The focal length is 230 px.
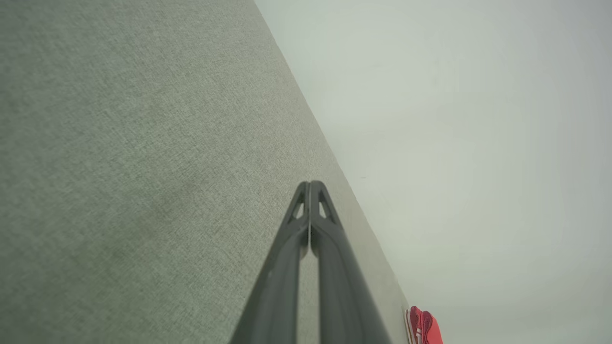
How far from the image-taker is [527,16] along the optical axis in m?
0.37
